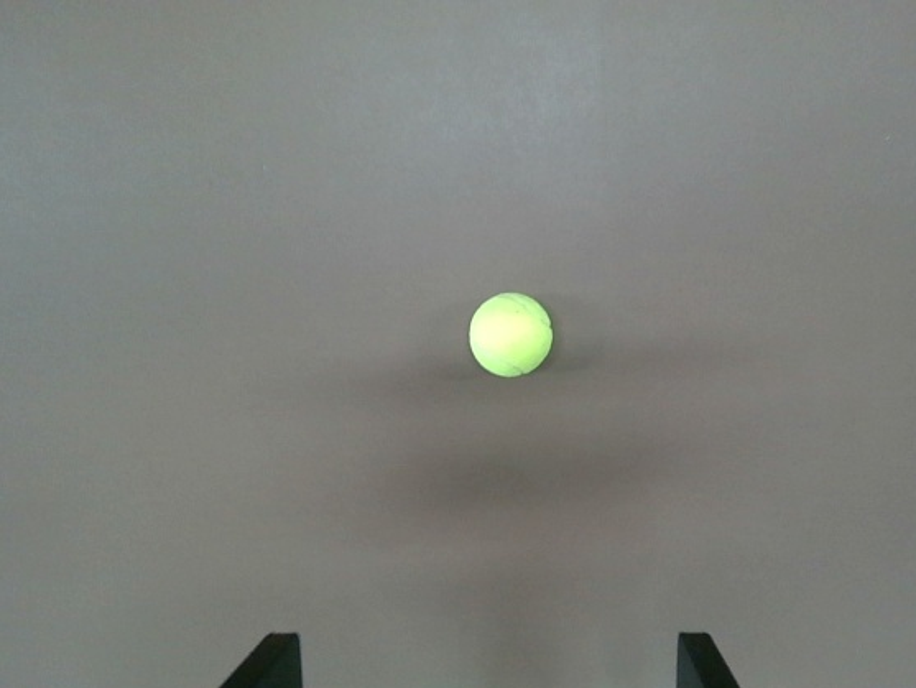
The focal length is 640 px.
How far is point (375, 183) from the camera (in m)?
0.505
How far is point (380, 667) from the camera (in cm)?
63.7
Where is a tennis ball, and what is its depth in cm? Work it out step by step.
Pixel: (510, 333)
Endpoints: (510, 293), (510, 376)
Apparent size = 376 - 293 = 83 px
Actual size: about 6.4 cm
Distance from the camera = focal length * actual size / apparent size = 640 * 6.4 / 83 = 49.3 cm
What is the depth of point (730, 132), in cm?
49.2
